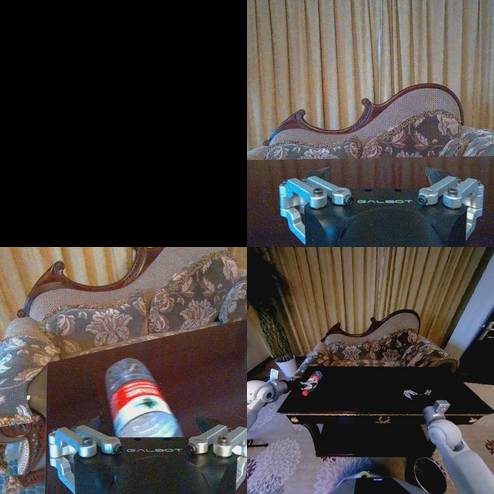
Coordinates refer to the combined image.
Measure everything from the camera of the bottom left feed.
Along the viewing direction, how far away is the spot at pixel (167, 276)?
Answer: 148.2cm
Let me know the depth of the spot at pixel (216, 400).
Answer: 29.5cm
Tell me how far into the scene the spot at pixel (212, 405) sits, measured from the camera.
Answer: 28.7cm
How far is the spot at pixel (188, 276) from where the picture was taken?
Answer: 138.0cm
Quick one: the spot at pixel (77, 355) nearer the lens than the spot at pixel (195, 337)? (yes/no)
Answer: No
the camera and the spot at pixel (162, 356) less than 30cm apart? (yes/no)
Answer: No
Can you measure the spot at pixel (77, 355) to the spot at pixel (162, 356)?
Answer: 97.2cm
